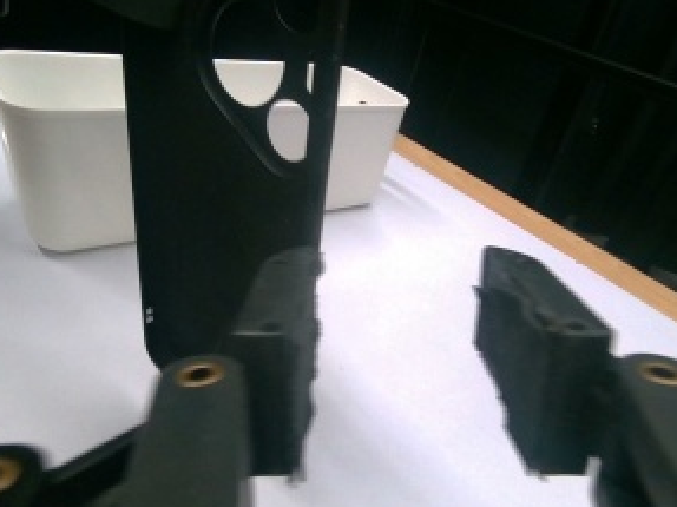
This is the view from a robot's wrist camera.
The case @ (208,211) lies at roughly 17.3cm from the camera.
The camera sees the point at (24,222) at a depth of 31.3cm.
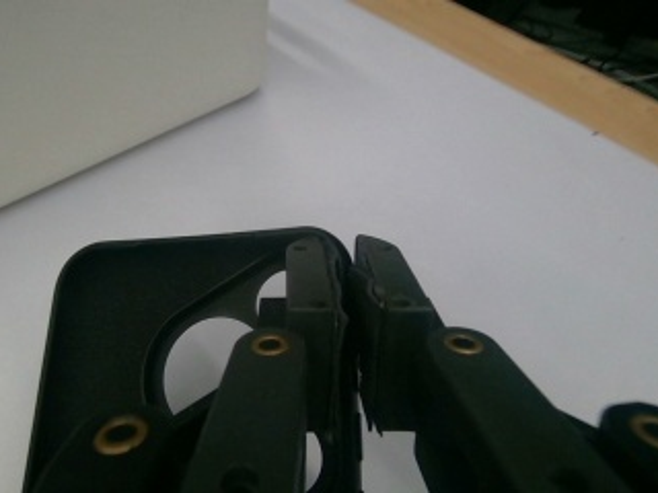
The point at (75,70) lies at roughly 16.2cm from the camera.
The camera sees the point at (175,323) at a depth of 9.2cm.
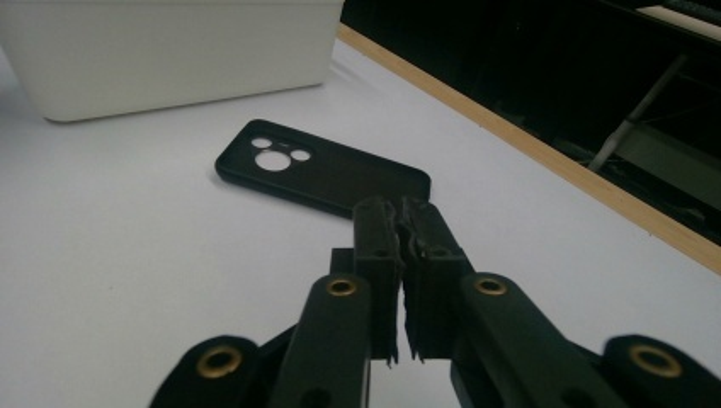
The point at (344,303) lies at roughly 6.4cm from the camera.
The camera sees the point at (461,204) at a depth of 31.8cm.
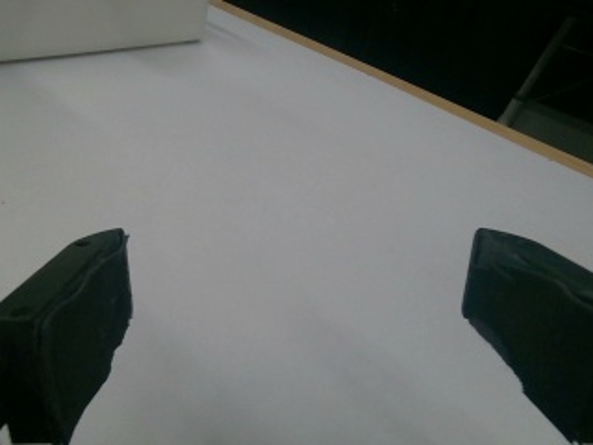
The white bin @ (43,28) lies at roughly 30.0cm from the camera.
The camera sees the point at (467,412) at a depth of 16.9cm.
